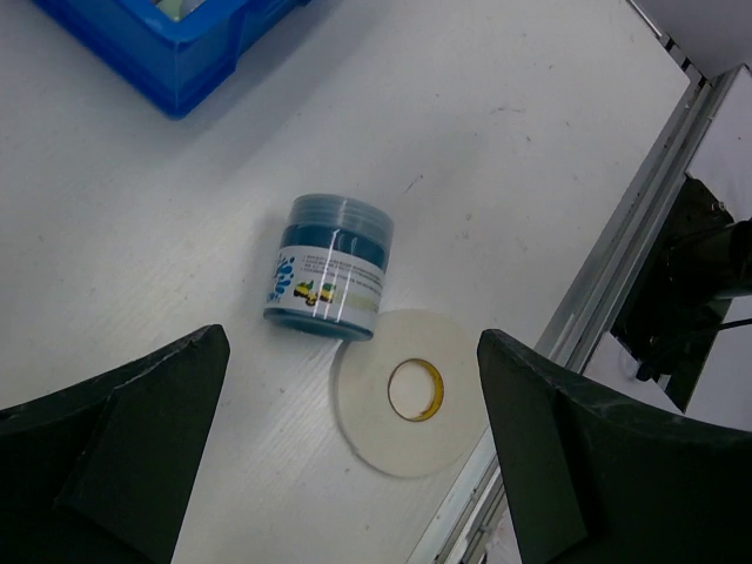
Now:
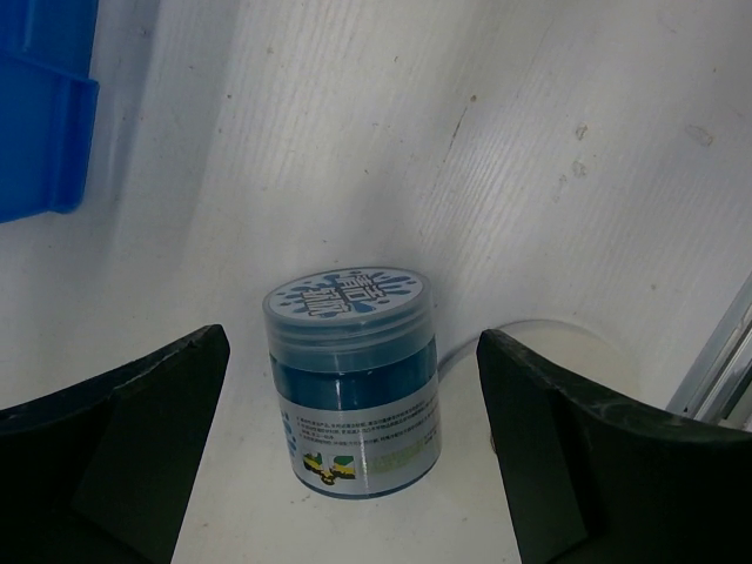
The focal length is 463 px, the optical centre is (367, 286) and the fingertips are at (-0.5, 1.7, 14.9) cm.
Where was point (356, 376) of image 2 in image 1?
[354, 234]
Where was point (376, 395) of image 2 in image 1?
[362, 251]
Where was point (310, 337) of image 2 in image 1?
[332, 206]
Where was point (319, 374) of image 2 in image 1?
[331, 228]
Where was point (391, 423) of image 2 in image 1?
[365, 275]
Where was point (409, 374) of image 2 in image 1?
[379, 255]
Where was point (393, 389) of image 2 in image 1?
[370, 255]
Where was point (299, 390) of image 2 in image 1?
[313, 236]
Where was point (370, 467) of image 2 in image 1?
[347, 298]
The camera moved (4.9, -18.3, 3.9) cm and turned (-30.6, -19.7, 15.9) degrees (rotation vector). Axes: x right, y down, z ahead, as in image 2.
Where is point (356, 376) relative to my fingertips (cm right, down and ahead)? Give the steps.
In image 1: (354, 234)
Lens distortion: small
Corrected for the turn = (354, 234) rotated by (30.6, 19.7, -15.9) degrees = (477, -92)
Shift in y = -92 − 376 = -468 px
Pixels from centre = -92 − 286 = -378 px
Depth = (focal length × move down − pixels from centre × move ahead) / shift = (463 × (-18.3) − (-378) × 3.9) / (-468) = (-8472.9 − (-1474.2)) / (-468) = -6998.7 / (-468) = 15.0 cm
Right of the camera = (x − centre x) × depth / focal length = (356 − 367) × 15.0 / 463 = -0.4 cm
Down from the camera = (y − centre y) × depth / focal length = (376 − 286) × 15.0 / 463 = 2.9 cm
Offset = (right, down, depth) − fingertips = (-0.4, 2.9, 15.0) − (-0.5, 1.7, 14.9) = (0.1, 1.2, 0.1) cm
Between the fingers? yes
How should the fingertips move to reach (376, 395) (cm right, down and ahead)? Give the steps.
In image 1: (362, 251)
Lens distortion: small
Corrected for the turn = (362, 251) rotated by (30.6, 19.7, -15.9) degrees = (492, -71)
Shift in y = -71 − 395 = -466 px
Pixels from centre = -71 − 286 = -357 px
Depth = (focal length × move down − pixels from centre × move ahead) / shift = (463 × (-18.3) − (-357) × 3.9) / (-466) = (-8472.9 − (-1392.3)) / (-466) = -7080.6 / (-466) = 15.2 cm
Right of the camera = (x − centre x) × depth / focal length = (376 − 367) × 15.2 / 463 = 0.3 cm
Down from the camera = (y − centre y) × depth / focal length = (395 − 286) × 15.2 / 463 = 3.6 cm
Offset = (right, down, depth) − fingertips = (0.3, 3.6, 15.2) − (-0.5, 1.7, 14.9) = (0.8, 1.9, 0.3) cm
Between the fingers? maybe
